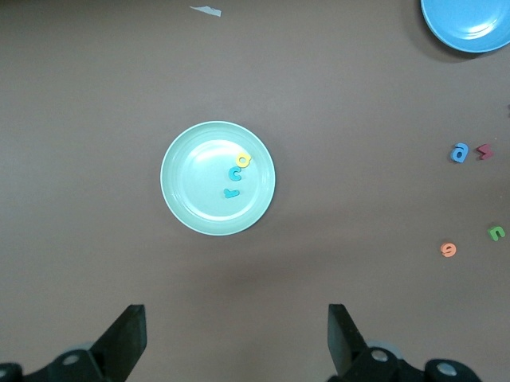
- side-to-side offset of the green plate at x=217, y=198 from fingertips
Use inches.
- Left 2.5 inches
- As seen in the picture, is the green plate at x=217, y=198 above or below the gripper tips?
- Above
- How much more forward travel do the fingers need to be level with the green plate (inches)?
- About 15.5 inches
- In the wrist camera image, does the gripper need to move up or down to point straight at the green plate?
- Up
